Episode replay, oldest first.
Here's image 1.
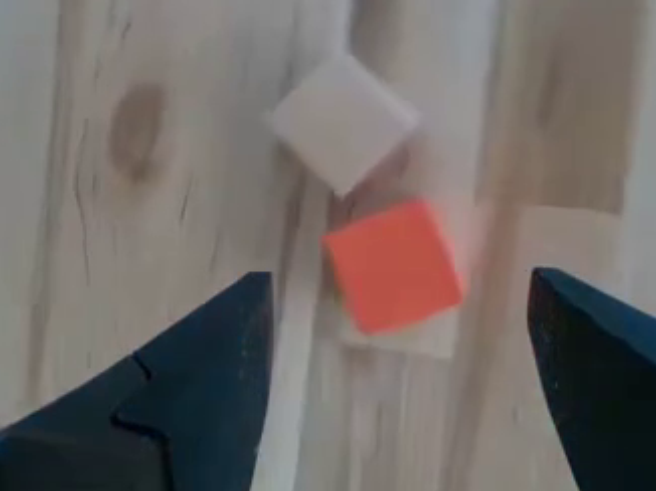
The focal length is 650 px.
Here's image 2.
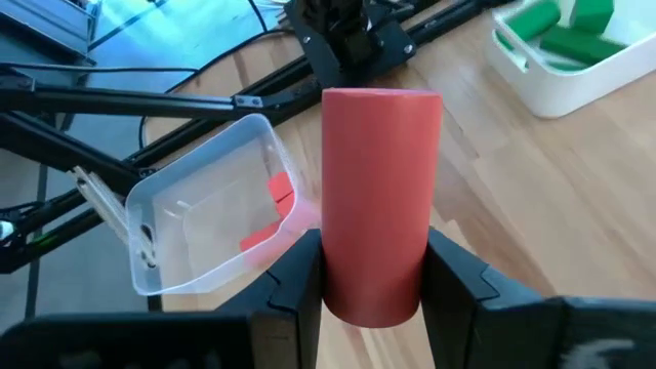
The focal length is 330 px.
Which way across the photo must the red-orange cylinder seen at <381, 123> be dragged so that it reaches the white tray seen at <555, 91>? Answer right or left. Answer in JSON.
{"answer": "right"}
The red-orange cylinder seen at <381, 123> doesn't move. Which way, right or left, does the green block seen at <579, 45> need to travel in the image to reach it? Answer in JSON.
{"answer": "left"}
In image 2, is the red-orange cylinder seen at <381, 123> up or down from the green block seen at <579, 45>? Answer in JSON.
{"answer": "down"}
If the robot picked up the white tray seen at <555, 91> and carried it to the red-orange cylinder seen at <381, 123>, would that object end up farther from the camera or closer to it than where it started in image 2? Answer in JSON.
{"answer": "closer"}
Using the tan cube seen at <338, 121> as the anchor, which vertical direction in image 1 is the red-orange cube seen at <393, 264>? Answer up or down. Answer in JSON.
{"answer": "down"}
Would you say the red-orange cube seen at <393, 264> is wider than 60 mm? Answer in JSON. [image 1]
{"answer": false}
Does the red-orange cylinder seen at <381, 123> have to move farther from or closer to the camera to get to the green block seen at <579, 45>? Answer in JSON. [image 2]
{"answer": "farther"}
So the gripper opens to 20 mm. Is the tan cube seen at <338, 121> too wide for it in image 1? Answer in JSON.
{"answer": true}
